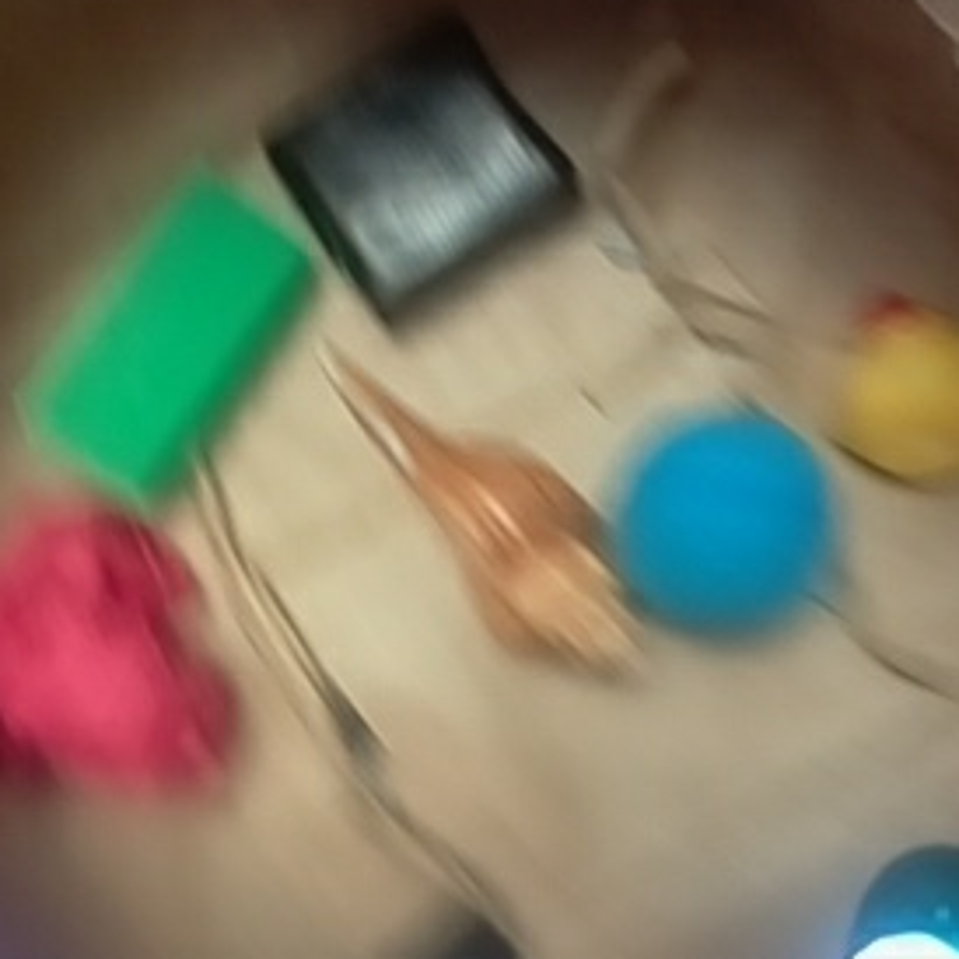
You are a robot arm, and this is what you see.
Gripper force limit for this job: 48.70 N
**How long is it, the green block seen at <162, 330>? Measure in millimeters. Answer in JSON.**
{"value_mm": 64}

**Jaw opening for the green block seen at <162, 330>? Measure in millimeters. Answer in JSON.**
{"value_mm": 36}

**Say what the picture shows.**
A blurry view of a pale surface holding a green block, a blue ball, a dark square object, a crumpled pinkish-red item, an orange-brown tapered object and a yellow rounded object.

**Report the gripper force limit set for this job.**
The gripper force limit is 48.70 N.

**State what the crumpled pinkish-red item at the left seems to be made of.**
It seems to be made of soft fabric.

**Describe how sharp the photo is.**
Very blurry, with motion blur

